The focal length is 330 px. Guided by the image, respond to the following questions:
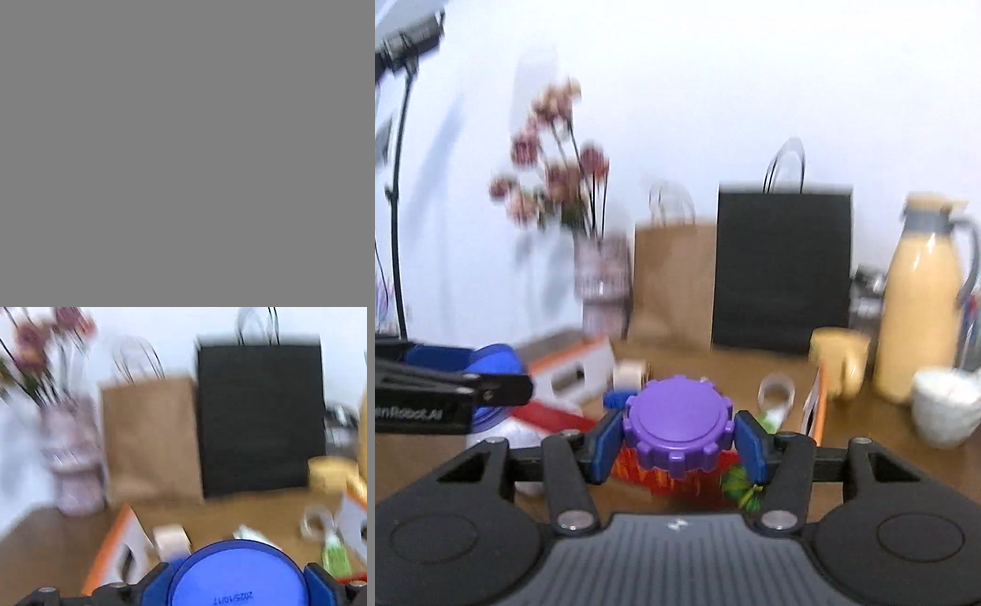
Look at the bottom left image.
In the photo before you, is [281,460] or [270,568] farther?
[281,460]

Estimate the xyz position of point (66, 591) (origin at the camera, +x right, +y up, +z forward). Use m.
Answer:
(-0.159, -0.169, 0.382)

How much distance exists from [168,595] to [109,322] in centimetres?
69.0

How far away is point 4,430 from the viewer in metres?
0.751

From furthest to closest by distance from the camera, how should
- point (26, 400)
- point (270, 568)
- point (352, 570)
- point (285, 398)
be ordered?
point (26, 400) > point (285, 398) > point (352, 570) > point (270, 568)

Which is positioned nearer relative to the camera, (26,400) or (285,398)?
(285,398)

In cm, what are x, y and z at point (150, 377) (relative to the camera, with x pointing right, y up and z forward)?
(-7.2, 16.7, 67.8)

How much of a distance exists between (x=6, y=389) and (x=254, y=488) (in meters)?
0.548

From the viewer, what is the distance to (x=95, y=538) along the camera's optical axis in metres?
0.535

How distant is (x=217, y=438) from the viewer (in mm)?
638

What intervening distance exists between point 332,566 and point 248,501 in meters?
0.161

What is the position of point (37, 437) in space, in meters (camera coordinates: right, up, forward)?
(-0.364, 0.052, 0.753)

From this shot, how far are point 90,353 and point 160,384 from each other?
193mm

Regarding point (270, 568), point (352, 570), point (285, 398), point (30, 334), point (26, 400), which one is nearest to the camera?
point (270, 568)

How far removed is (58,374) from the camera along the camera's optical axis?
0.652 m

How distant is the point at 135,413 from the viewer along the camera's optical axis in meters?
0.684

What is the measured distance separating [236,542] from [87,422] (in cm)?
55.6

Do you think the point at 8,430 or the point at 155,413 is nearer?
the point at 155,413

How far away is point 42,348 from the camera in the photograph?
0.524m

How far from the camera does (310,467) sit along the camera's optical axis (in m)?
0.573

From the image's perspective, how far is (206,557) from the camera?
0.150 metres

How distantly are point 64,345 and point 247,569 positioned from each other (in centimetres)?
72.0

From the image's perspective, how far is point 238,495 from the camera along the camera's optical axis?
2.137ft
